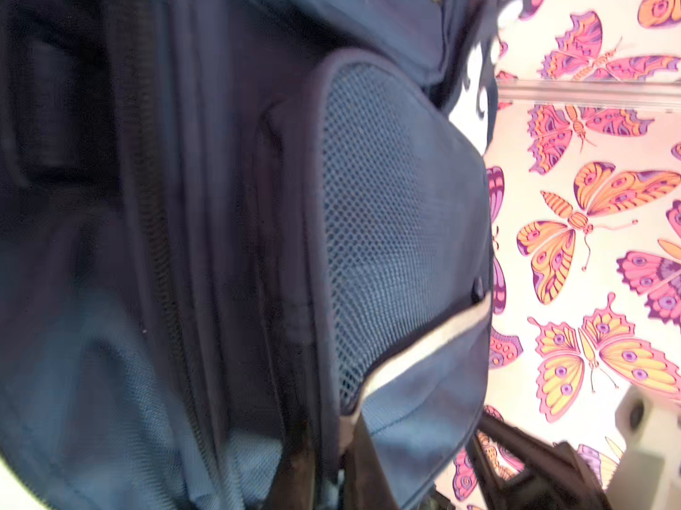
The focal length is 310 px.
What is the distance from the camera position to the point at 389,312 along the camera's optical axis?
0.097 meters

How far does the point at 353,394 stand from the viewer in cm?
8.4

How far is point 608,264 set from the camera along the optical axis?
2.167 feet

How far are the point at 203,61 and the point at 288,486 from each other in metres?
0.090

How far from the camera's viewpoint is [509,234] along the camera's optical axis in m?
0.748

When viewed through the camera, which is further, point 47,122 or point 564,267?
point 564,267

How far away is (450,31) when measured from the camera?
128mm

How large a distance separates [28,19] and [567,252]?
2.758 feet

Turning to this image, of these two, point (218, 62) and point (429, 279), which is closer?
point (218, 62)

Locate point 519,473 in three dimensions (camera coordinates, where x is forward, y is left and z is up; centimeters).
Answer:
(23.0, -12.5, -14.4)

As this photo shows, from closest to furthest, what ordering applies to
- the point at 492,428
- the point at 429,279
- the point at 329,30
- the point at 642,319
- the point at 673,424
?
the point at 329,30 → the point at 429,279 → the point at 673,424 → the point at 492,428 → the point at 642,319

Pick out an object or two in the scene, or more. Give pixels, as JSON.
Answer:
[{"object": "bag", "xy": [382, 216]}]

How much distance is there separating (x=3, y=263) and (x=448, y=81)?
0.553 ft

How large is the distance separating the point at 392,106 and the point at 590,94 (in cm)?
84.7

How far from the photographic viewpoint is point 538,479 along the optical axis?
0.717 feet

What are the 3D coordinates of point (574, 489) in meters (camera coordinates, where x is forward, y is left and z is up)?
(0.207, -0.147, -0.138)

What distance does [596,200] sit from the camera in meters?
0.680

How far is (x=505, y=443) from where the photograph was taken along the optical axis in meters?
0.229
